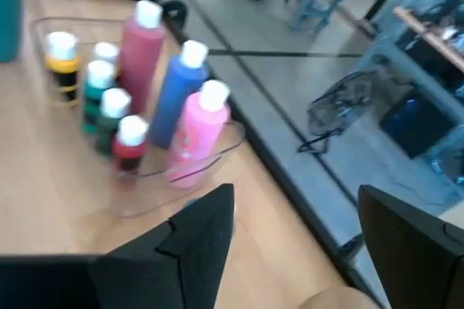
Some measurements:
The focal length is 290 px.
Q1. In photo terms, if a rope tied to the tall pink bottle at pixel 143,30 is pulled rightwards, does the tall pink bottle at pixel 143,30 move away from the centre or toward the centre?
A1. toward the centre

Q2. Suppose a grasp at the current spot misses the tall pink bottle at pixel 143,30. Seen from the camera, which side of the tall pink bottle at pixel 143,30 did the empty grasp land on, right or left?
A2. right

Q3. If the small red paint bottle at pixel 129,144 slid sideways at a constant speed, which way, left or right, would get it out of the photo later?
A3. right

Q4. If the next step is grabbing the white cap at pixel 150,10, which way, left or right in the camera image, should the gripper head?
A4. left

